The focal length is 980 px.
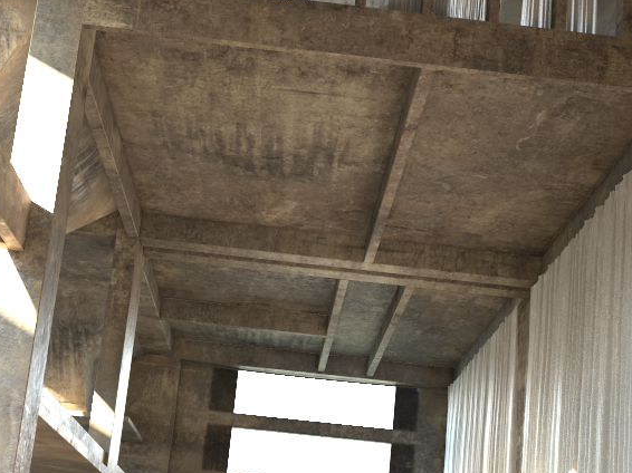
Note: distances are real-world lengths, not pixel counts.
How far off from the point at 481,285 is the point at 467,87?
6.83 meters

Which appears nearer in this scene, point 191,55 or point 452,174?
point 191,55

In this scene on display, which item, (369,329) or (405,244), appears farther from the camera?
(369,329)

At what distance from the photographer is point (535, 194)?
17.7 m

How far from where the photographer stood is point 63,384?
2506cm

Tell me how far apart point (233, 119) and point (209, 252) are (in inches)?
183

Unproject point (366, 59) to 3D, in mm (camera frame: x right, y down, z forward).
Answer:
(651, -2218, 13309)

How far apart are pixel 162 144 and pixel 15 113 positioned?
2.99 m

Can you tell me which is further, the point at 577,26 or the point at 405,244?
the point at 405,244

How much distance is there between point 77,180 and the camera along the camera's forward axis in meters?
17.8

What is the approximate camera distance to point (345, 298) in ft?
78.3

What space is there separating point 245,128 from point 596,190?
6.06 metres

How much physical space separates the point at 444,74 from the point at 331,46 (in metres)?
2.05

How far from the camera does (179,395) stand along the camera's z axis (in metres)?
28.3

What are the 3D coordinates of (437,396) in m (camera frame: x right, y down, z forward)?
(3.59, 4.69, 28.76)

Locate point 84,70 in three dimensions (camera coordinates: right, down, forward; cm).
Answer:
(-301, -210, 1341)

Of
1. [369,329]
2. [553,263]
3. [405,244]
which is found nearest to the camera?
[553,263]

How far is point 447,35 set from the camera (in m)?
13.4

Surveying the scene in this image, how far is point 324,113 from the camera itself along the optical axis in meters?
15.8

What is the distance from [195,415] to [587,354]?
49.4 feet

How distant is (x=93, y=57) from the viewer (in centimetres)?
1472

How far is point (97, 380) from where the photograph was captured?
61.7 feet

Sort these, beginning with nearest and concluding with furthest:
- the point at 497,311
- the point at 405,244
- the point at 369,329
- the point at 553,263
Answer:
1. the point at 553,263
2. the point at 405,244
3. the point at 497,311
4. the point at 369,329
